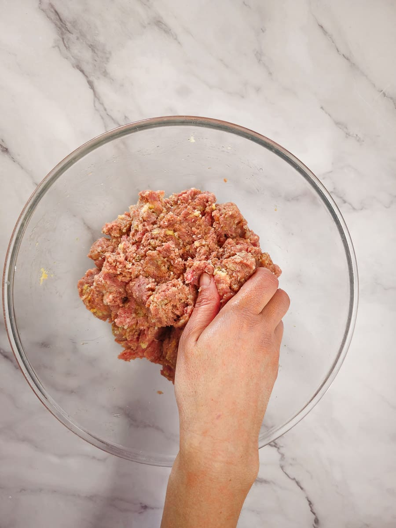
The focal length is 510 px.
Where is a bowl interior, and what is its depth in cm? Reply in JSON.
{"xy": [87, 339], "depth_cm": 39.3}
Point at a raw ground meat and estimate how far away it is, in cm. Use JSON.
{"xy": [166, 269], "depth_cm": 34.6}
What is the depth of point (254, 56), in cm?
42.4
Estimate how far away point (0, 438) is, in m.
0.430
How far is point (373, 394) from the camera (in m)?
0.445
